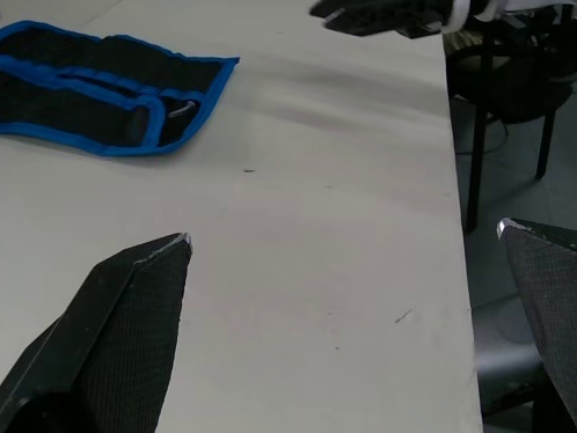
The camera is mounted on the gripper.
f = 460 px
Point column 16, row 37 appears at a camera distance of 38.6 cm.
The vector from point column 397, row 102 to the roll located at column 70, row 94 has a length of 29.1 cm.
Seen from the camera, the roll located at column 70, row 94 lies at a depth of 34.3 cm.
From where the picture was taken, point column 1, row 51 is about 36.7 cm away.
How much farther point column 116, row 124 is than point column 523, row 247 from the camera: 24.1 cm.
The camera is separated from point column 397, row 102 by 44.4 cm.
